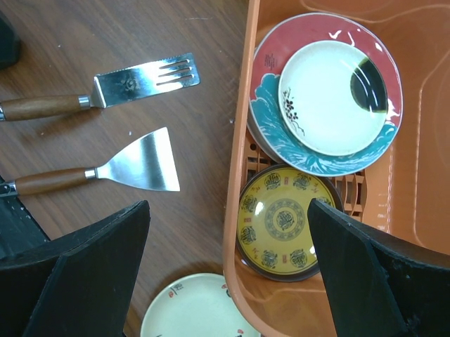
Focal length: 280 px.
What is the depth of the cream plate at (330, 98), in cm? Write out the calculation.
True size ≈ 15.1 cm
Opposite edges: (332, 41), (332, 156)
Size in pixels = 156 − 41 = 115 px
Depth = focal length × true size ÷ size in pixels = 280 × 15.1 ÷ 115 = 36.8 cm
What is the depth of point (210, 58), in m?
0.398
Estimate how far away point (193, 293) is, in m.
0.360
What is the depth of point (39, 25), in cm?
36.7
